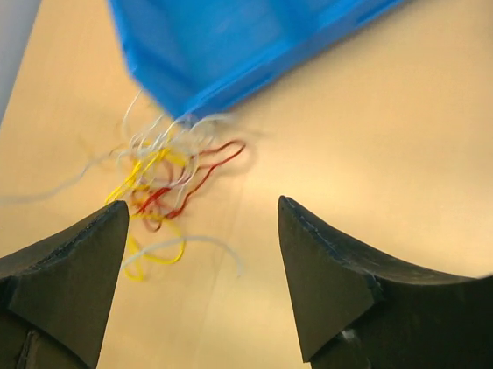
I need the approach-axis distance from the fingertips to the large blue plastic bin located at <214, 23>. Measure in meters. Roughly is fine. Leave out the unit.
0.31
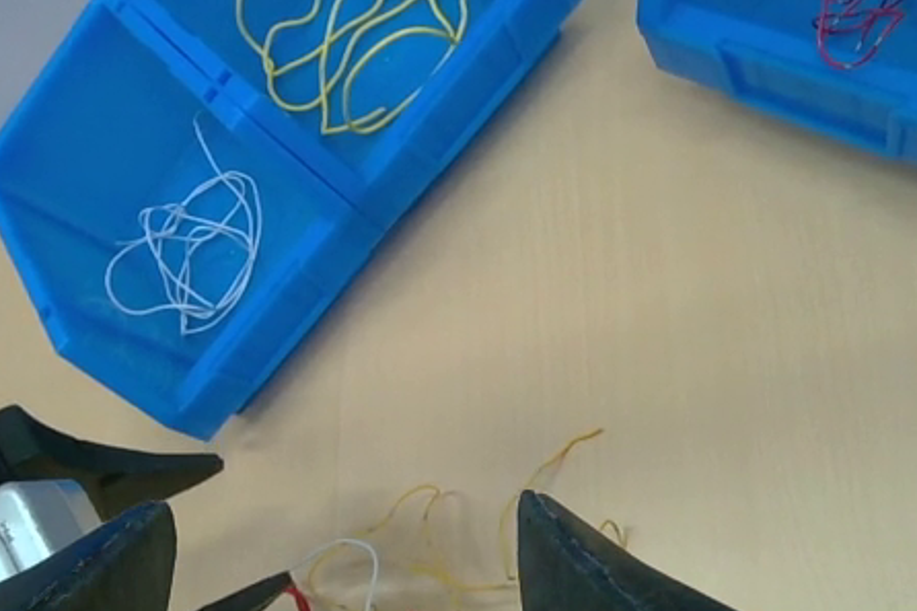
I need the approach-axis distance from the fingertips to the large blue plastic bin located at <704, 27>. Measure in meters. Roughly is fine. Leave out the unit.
0.24
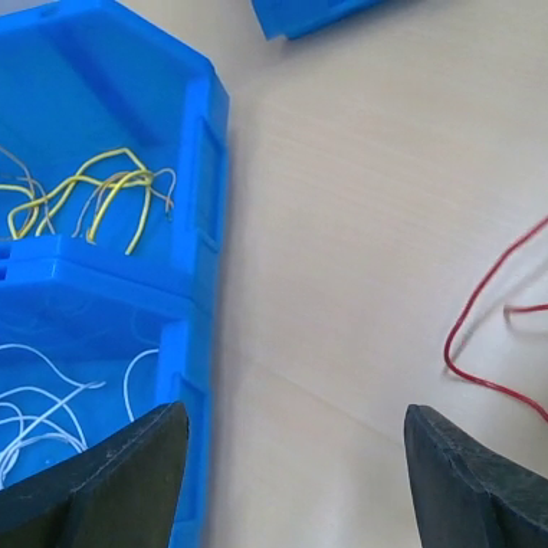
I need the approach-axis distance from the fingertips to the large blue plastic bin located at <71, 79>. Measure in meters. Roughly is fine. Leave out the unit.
0.25
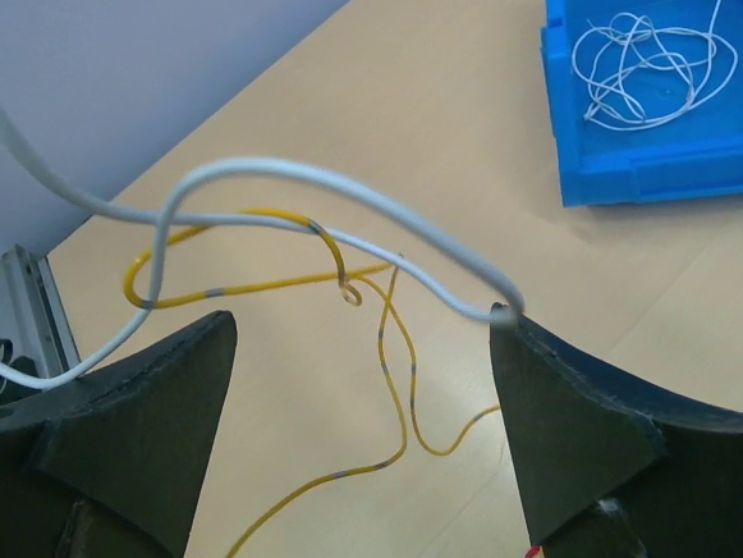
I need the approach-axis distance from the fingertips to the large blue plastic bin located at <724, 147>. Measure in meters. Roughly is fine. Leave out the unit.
0.13
